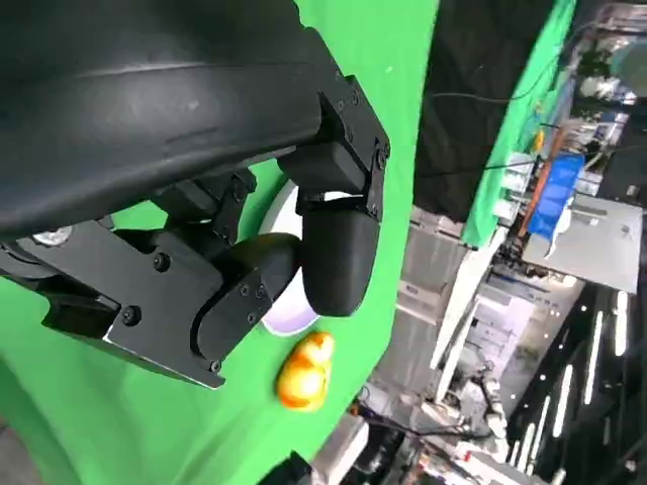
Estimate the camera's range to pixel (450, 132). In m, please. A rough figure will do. 1.03 m
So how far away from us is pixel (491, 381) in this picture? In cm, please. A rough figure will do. 275 cm
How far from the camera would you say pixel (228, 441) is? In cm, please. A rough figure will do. 44 cm
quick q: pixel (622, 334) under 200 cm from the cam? no
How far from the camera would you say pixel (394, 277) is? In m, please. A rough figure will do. 0.79 m
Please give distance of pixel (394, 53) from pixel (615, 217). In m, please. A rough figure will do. 1.54 m
